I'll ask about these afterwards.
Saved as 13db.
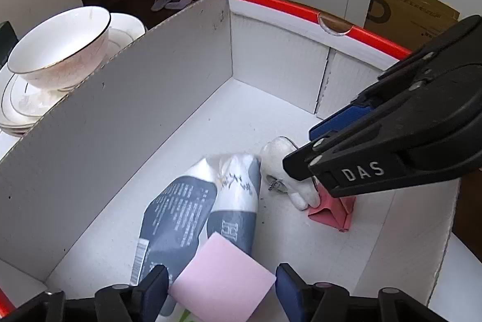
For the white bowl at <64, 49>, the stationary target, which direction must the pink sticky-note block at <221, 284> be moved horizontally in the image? left
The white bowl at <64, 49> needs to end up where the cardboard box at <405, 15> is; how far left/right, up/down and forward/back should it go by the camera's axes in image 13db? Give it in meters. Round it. 1.06 metres right; 0.72 metres up; 0.83 metres forward
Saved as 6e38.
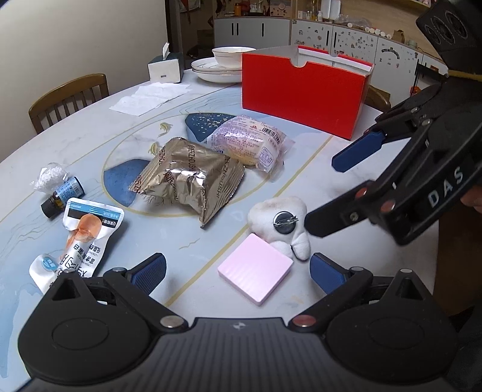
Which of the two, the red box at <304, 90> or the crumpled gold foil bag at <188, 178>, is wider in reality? the red box
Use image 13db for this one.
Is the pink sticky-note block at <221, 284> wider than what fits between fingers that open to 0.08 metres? no
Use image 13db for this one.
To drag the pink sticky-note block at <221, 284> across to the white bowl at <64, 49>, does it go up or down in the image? up
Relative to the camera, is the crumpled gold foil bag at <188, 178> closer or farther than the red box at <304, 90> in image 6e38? closer
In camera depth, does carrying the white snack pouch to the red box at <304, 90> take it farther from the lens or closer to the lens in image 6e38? farther
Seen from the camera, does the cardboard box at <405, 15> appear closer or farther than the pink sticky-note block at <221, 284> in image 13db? farther
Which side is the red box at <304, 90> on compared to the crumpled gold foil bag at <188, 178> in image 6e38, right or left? right
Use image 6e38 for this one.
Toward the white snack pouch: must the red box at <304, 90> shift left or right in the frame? left
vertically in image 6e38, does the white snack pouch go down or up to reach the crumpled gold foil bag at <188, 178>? up
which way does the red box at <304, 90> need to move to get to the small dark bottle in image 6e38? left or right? left
